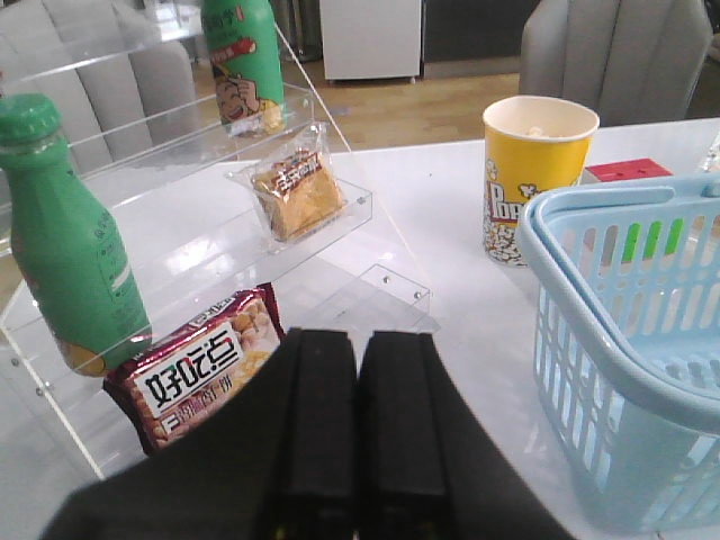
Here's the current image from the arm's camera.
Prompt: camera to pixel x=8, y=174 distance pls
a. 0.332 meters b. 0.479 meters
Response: a

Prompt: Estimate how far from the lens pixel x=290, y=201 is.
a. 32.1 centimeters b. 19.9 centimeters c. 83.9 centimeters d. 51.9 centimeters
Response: d

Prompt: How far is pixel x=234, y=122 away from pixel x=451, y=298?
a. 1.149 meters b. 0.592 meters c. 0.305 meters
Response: c

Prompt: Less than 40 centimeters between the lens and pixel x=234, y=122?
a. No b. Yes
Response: a

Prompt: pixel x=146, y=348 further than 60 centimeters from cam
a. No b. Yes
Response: a

